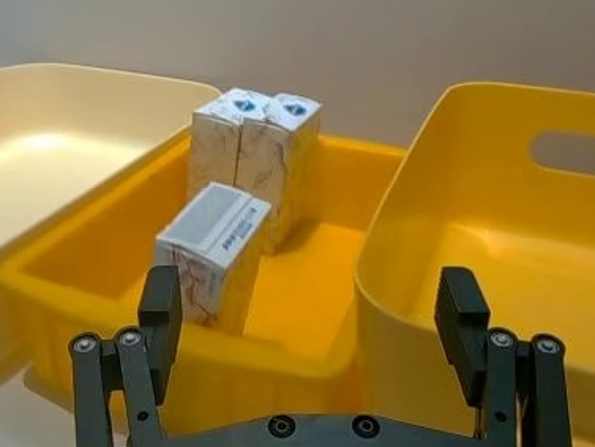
1. For this image, determine the depth of pixel (270, 11).
Estimated at 50.4 cm.
2. which is deeper pixel (224, 97) or the red-speckled carton near (213, 248)
Pixel (224, 97), by depth.
3. What's the distance to pixel (103, 0) from the camera position?
Pixel (103, 0) sits about 55.1 cm away.
4. Can you tell if pixel (526, 300) is more than 80 cm away from the camera?
No
5. Give the depth of pixel (389, 155) relative to the camera.
It's about 44.4 cm away.
6. How much distance separates the camera from pixel (534, 297)?
It's roughly 42.0 cm from the lens.
7. For this image, determine the depth of pixel (523, 155).
Maybe 45.1 cm.
8. what's the real distance the red-speckled carton near (213, 248) to pixel (523, 155)
I get 27.7 cm.
